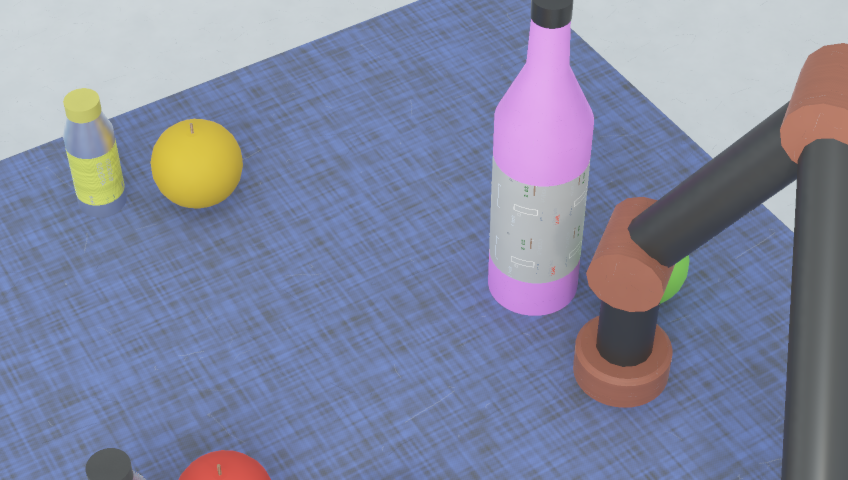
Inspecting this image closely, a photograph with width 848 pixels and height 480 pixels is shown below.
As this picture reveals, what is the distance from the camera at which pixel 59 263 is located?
4.427 ft

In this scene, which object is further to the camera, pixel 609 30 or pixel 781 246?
pixel 609 30

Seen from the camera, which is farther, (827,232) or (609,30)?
(609,30)

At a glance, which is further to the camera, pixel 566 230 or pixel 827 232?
pixel 566 230

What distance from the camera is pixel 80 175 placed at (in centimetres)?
135.3

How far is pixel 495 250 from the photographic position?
1280mm

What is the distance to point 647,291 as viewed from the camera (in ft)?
3.74

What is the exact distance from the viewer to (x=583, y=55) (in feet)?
5.05

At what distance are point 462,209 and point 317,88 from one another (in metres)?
0.21

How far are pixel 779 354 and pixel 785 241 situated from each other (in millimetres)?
129

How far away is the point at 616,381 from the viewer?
121.6 centimetres

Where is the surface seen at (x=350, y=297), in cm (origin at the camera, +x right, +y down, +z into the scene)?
(-6.2, 4.8, 132.1)

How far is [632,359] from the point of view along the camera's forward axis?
3.996 ft

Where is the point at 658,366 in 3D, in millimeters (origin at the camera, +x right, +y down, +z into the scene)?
(183, 99, 1224)

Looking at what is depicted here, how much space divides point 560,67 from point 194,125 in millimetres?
370

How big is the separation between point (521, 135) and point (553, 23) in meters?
0.10

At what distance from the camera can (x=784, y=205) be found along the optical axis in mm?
2439
